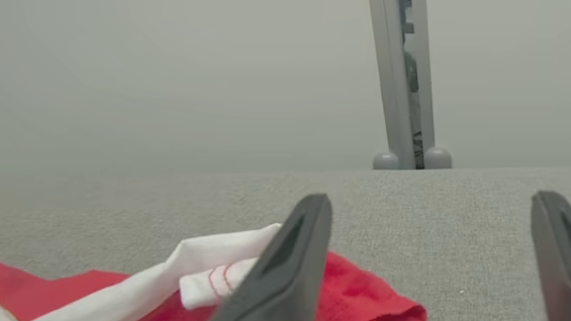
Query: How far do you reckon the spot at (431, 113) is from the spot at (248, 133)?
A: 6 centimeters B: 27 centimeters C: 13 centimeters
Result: B
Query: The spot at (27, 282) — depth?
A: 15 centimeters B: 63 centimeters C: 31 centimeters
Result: C
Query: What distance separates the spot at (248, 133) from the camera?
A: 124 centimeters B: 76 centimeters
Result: B
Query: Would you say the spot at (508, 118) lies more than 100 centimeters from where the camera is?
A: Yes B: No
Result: B
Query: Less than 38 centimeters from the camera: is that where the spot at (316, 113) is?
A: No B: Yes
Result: A
